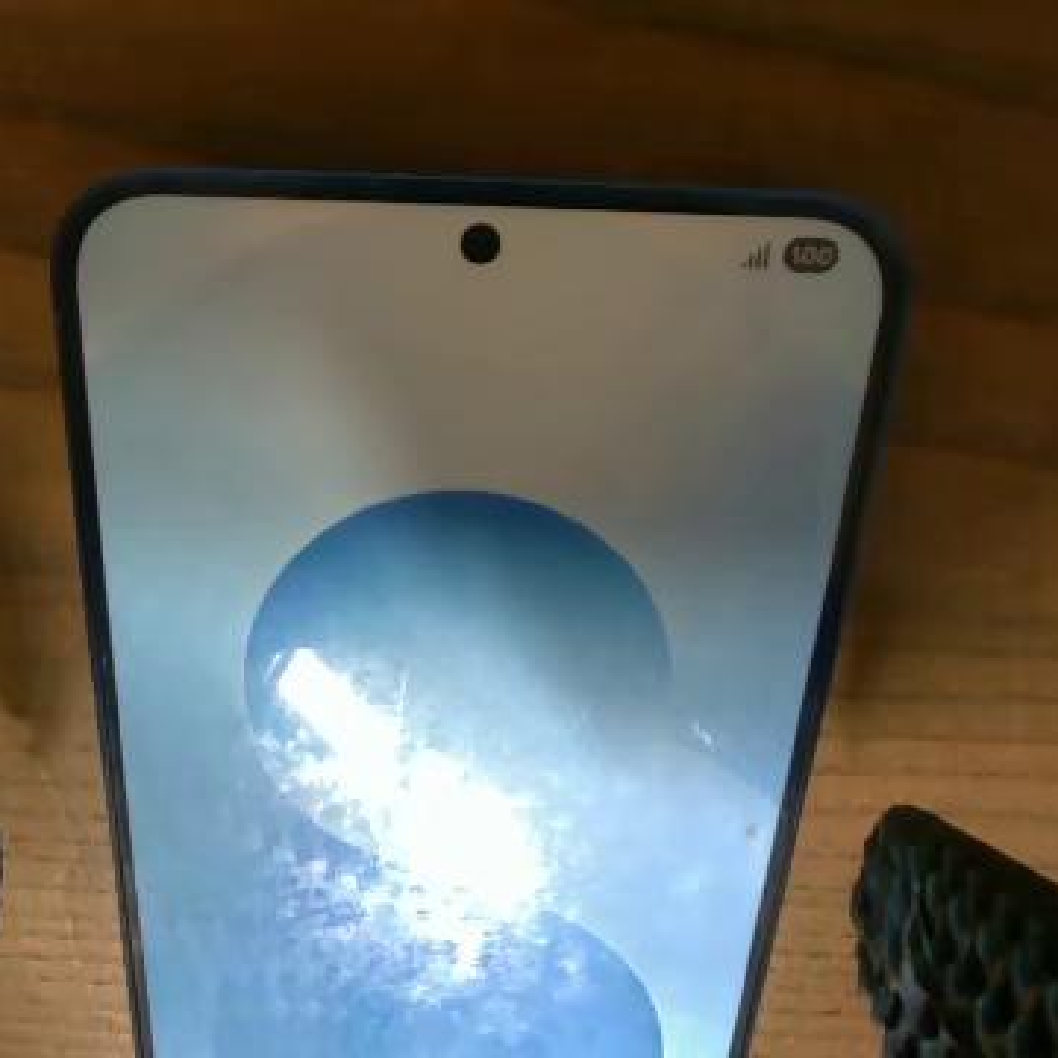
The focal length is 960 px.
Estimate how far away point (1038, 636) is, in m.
0.105
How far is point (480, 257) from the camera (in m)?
0.083
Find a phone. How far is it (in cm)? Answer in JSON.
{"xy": [471, 409], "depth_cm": 8.8}
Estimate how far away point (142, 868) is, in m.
0.107
